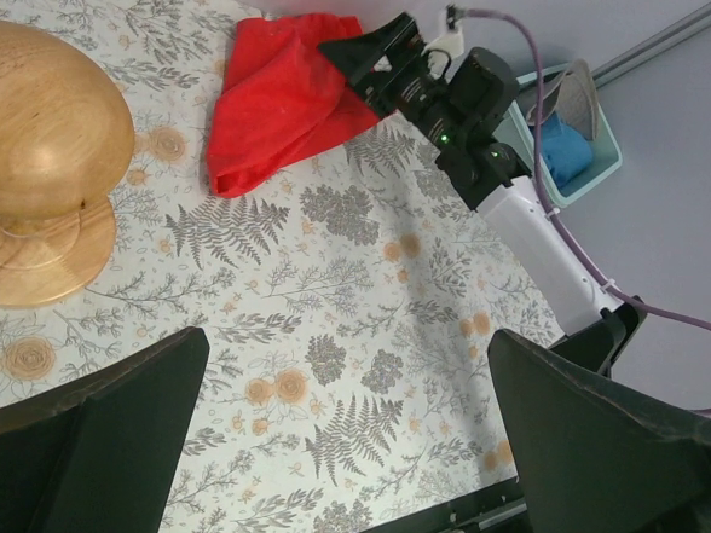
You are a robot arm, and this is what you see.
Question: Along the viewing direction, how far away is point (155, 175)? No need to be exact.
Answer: 0.52 m, roughly.

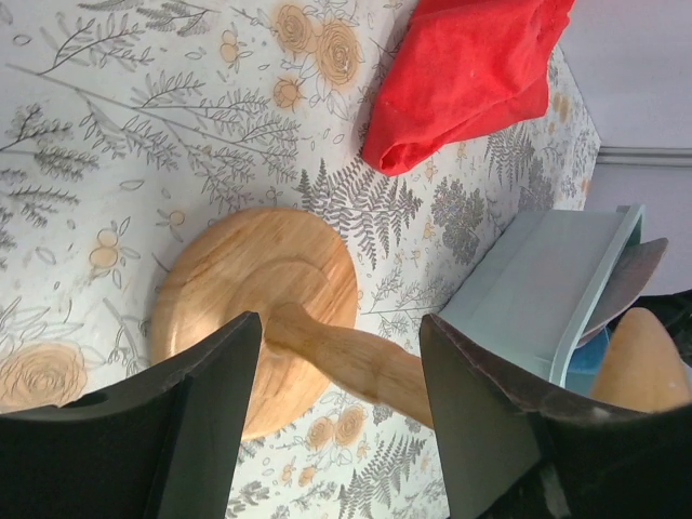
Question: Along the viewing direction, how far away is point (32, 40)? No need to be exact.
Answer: 0.17 m, roughly.

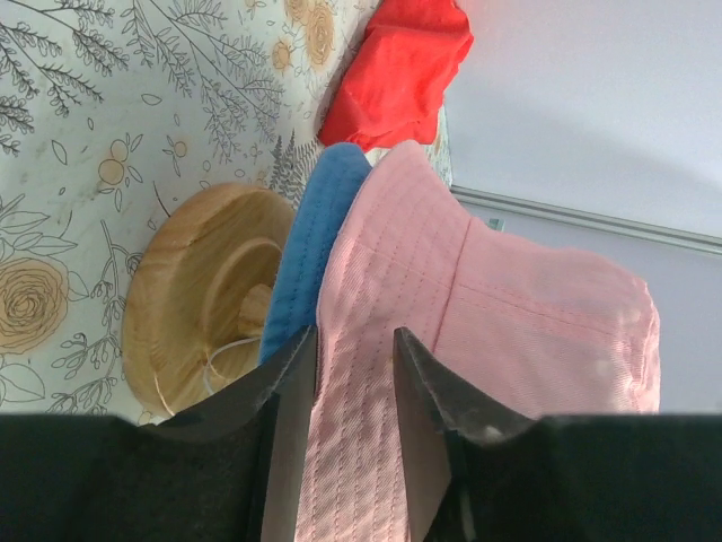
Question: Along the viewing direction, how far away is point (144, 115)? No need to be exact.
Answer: 0.20 m, roughly.

